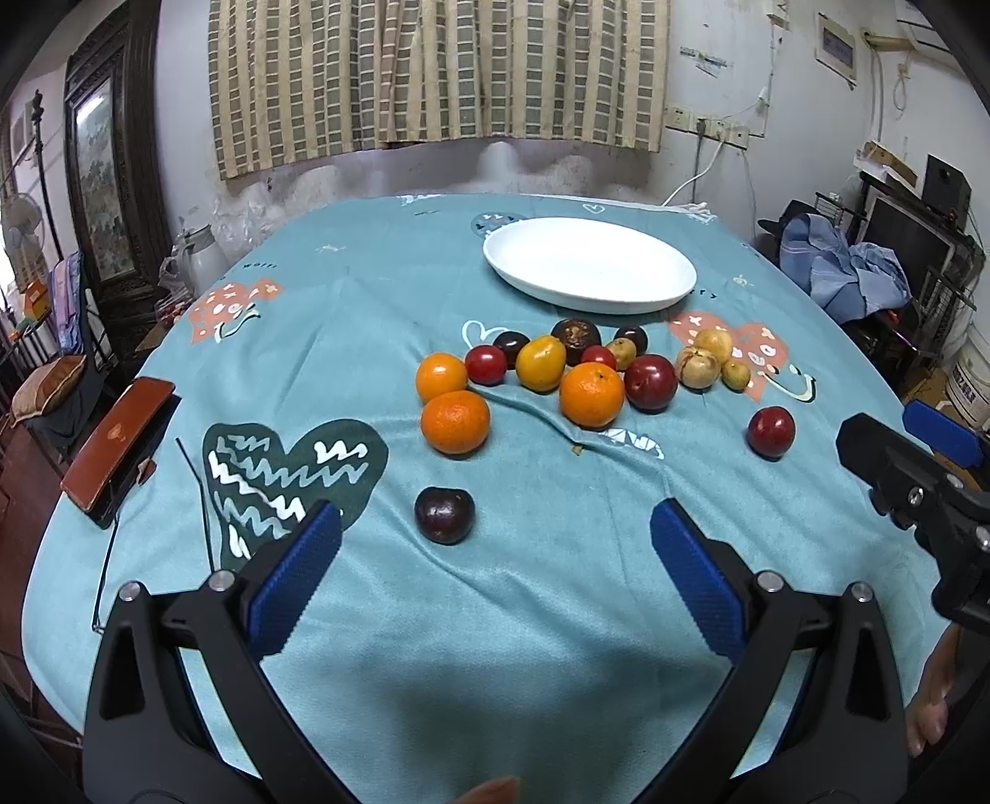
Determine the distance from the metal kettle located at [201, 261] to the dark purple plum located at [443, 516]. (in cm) Approx. 103.8 cm.
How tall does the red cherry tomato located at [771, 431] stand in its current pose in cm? Approx. 3.1 cm.
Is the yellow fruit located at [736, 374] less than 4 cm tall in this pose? Yes.
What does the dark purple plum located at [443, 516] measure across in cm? Approx. 3.2 cm.
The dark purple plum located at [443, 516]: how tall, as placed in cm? Approx. 1.9 cm.
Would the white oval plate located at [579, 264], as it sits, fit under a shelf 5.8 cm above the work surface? Yes.
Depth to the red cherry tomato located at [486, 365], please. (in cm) Approx. 28.2 cm.
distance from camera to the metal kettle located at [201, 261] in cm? Approx. 75.3 cm.
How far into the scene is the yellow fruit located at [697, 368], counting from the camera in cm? Approx. 27.6 cm.
